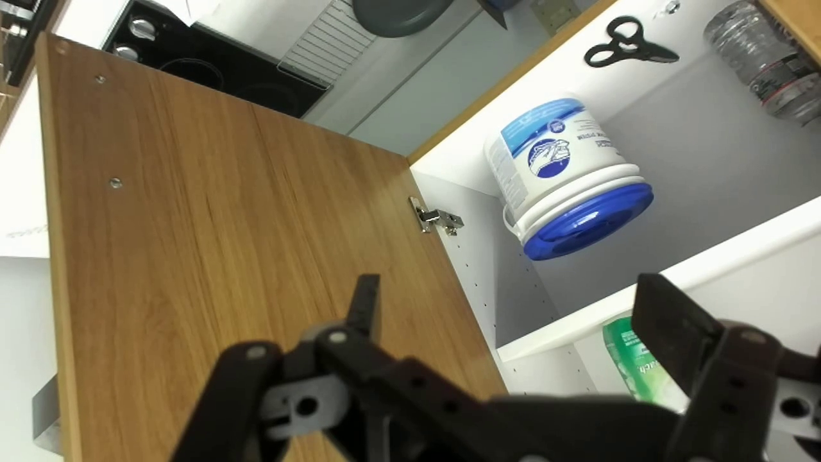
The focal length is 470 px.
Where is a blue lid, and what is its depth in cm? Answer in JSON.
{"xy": [590, 224], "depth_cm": 63.4}
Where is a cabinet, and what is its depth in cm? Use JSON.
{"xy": [693, 167], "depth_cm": 75.4}
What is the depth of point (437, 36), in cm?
114.0
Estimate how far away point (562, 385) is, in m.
0.681
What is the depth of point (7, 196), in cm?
119.7
